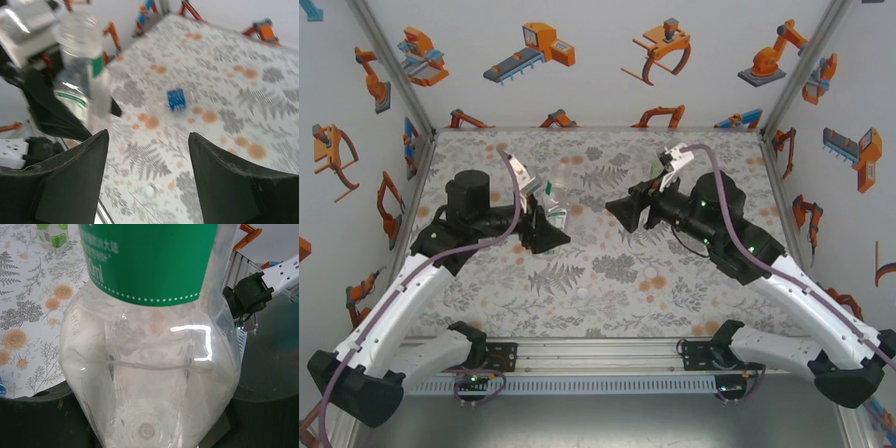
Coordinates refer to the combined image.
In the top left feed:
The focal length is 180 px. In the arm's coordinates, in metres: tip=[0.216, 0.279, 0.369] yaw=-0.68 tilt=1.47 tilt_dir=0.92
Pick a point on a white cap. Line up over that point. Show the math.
White cap: pixel (148, 191)
Where the gripper would land: (192, 201)
Offset right in the image ≈ -0.109 m
Offset up in the image ≈ 0.026 m
Image right, in the arm's axes = (cos(yaw), sin(yaw)) = (cos(-0.68), sin(-0.68)) = (0.778, -0.629)
Image up, in the arm's axes = (-sin(yaw), cos(yaw)) = (0.629, 0.778)
Move = offset right * image right + offset up * image up = -0.109 * (0.778, -0.629) + 0.026 * (0.629, 0.778) = (-0.068, 0.089) m
Goal = tip + move = (0.216, 0.279) + (-0.068, 0.089) = (0.148, 0.368) m
Length of the move = sqrt((-0.068)^2 + 0.089^2) = 0.112 m
Lined up already (within 0.02 m)? 0.112 >= 0.02, so no
